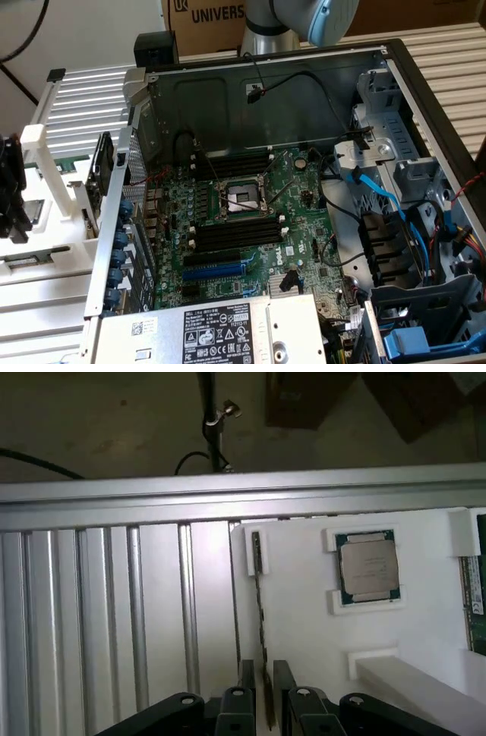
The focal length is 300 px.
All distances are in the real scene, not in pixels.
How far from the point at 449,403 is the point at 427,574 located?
39.08 inches

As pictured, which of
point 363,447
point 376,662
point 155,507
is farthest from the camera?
point 363,447

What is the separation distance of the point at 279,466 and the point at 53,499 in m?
0.976

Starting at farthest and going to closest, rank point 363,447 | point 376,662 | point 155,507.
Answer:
point 363,447, point 155,507, point 376,662

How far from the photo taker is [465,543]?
223mm

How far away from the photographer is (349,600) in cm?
22.2

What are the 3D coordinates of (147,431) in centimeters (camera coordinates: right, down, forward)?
(-35.6, -47.0, 110.7)

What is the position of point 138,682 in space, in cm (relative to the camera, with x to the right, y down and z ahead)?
(-8.0, 9.7, 23.0)

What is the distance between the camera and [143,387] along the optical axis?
1123 mm

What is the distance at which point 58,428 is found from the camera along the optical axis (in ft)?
3.586

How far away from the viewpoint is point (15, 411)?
1.090m

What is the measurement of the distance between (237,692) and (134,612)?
0.149 meters

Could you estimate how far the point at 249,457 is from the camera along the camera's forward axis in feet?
3.652

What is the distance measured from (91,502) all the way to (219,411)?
263 mm

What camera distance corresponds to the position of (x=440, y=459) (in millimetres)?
1160

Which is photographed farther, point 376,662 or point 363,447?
point 363,447

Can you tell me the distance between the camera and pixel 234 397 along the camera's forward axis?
44.66 inches

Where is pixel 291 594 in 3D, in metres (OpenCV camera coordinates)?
(0.038, 0.029, 0.230)

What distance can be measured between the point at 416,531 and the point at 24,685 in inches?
12.86

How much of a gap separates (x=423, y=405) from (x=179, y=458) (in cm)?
87.3

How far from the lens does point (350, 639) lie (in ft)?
0.754

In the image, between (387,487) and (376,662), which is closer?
(376,662)
